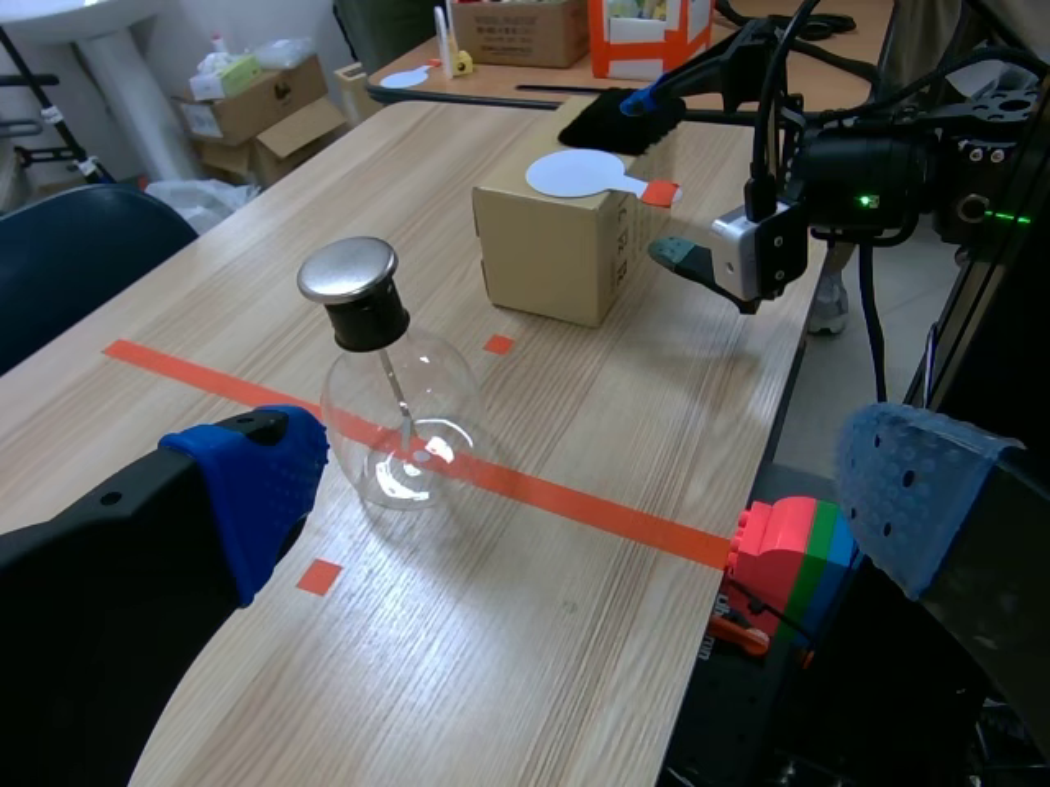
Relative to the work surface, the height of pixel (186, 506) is two hundred sixty millimetres.
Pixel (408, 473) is thirty-three millimetres above the work surface.
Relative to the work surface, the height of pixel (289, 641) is zero millimetres.
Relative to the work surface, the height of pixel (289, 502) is two hundred forty-four millimetres.
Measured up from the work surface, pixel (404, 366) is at ninety-five millimetres.
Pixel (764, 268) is one hundred six millimetres above the work surface.
